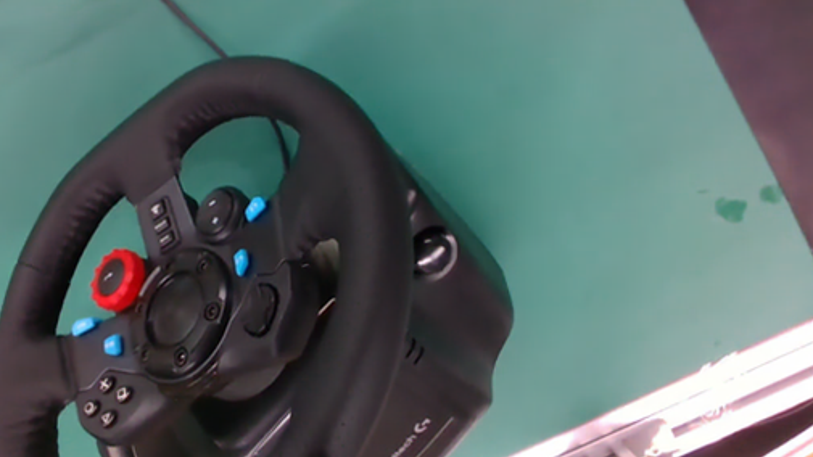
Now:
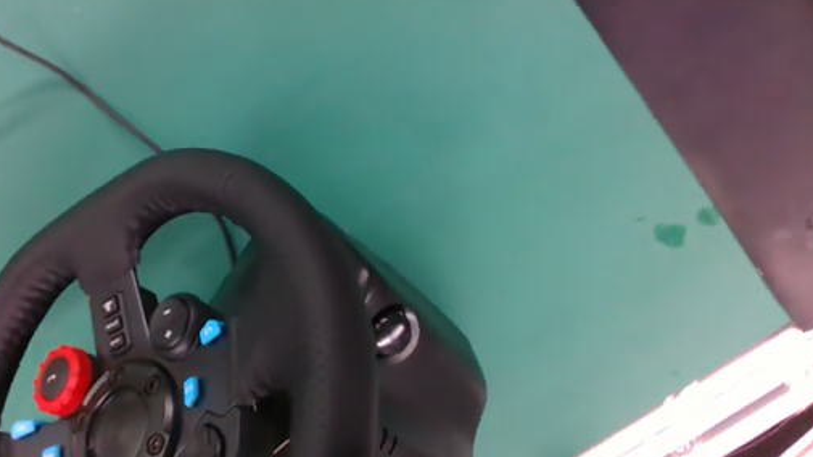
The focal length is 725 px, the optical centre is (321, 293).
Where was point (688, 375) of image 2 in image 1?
[728, 346]
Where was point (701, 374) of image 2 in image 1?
[741, 346]
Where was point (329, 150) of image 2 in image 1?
[404, 96]
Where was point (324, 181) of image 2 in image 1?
[396, 126]
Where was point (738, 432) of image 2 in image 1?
[768, 403]
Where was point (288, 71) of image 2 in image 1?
[372, 13]
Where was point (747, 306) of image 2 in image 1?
[797, 285]
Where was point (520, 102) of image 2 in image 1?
[601, 62]
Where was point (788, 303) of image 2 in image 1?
out of view
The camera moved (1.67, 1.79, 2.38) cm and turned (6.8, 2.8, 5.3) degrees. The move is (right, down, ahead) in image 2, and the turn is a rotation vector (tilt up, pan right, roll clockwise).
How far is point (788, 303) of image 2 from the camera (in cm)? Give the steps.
Match in image 1: out of view, so can't triangulate
Depth ≈ 50.4 cm
